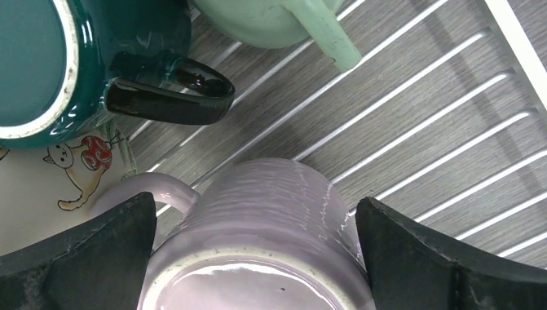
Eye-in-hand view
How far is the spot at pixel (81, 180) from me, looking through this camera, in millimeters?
Approximately 159 mm.
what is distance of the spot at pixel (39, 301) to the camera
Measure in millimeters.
Approximately 69 mm.
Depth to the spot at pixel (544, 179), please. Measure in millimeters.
The depth is 233 mm.
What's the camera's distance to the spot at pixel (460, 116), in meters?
The camera is 0.225 m from the spot at pixel (460, 116).
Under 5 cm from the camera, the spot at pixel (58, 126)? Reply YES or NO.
NO
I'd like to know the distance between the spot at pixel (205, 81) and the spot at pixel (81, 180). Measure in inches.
Just about 2.9 in.
